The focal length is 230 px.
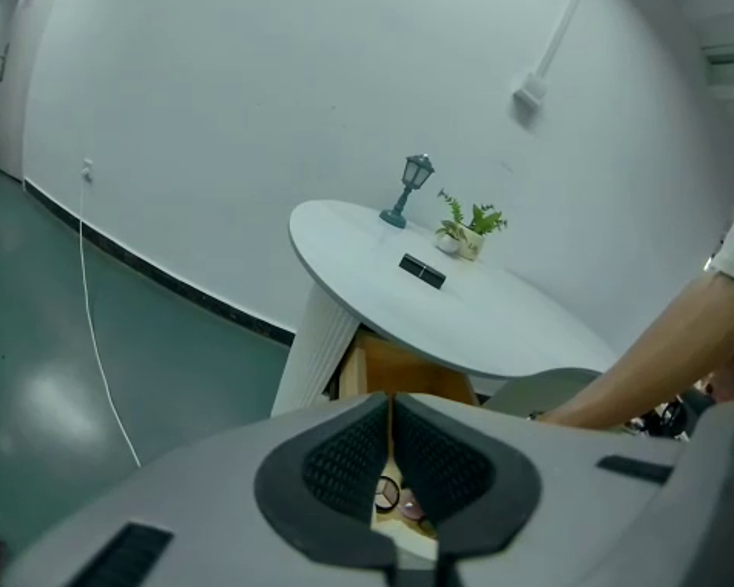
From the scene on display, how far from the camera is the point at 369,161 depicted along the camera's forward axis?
26.81 inches

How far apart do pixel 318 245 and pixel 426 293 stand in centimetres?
15.9

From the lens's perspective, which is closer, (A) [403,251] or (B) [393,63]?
(A) [403,251]

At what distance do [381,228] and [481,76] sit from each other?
63.3 cm

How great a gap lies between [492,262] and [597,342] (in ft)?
1.632

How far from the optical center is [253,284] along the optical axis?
3.125ft

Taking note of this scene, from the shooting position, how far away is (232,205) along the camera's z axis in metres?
0.787

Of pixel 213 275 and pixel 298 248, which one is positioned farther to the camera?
pixel 213 275

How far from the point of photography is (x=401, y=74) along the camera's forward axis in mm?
537

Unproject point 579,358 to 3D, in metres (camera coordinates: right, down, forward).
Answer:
(0.442, 0.147, 0.369)

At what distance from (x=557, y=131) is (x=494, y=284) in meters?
0.641

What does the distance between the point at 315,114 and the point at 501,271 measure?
0.838 meters

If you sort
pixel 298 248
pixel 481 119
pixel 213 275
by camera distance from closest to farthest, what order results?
pixel 298 248 → pixel 481 119 → pixel 213 275

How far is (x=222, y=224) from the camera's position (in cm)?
82.6

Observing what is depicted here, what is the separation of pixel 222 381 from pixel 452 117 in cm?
126.2

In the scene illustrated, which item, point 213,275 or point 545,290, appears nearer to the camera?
point 545,290

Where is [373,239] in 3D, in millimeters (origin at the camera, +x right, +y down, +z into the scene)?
(12, -98, 414)

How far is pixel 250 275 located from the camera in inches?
36.58

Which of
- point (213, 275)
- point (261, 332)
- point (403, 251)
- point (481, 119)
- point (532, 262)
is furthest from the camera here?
point (261, 332)

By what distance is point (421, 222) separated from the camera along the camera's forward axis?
0.766 meters

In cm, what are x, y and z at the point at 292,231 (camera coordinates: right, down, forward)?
(-9.9, -8.0, 29.4)

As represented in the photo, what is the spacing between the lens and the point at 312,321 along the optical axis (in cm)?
44.1

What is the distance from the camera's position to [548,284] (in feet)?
2.732
